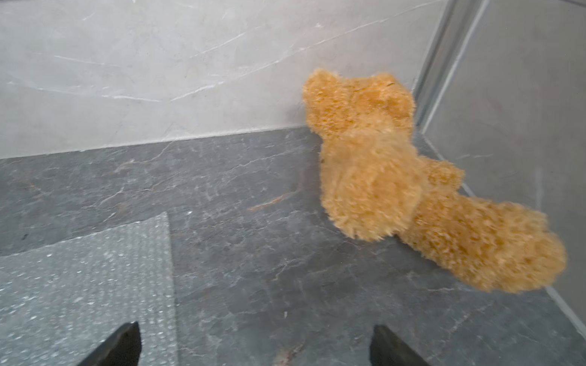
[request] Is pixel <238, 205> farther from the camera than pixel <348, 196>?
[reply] yes
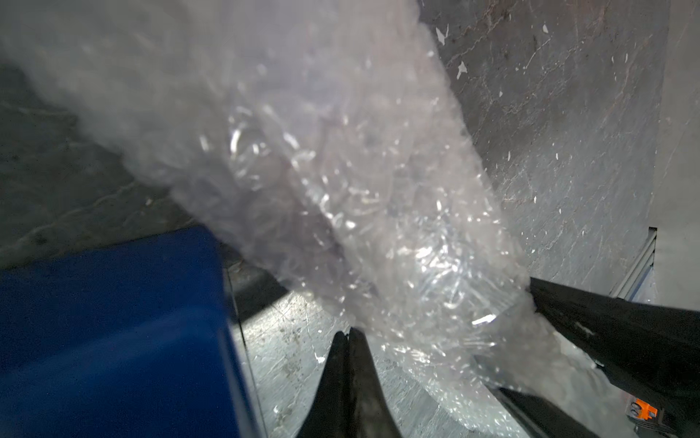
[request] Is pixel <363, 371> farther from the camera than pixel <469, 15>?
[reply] no
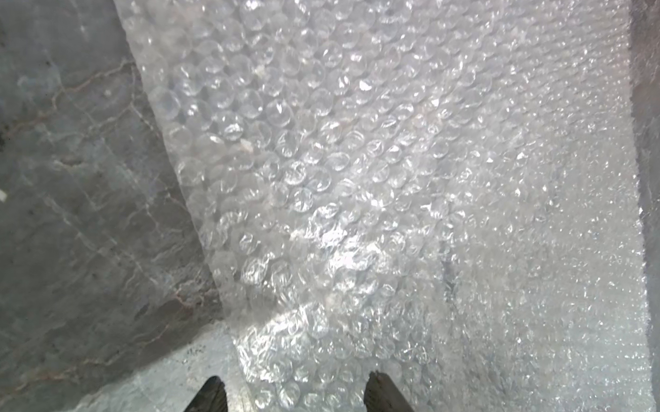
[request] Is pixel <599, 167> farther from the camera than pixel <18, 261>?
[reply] yes
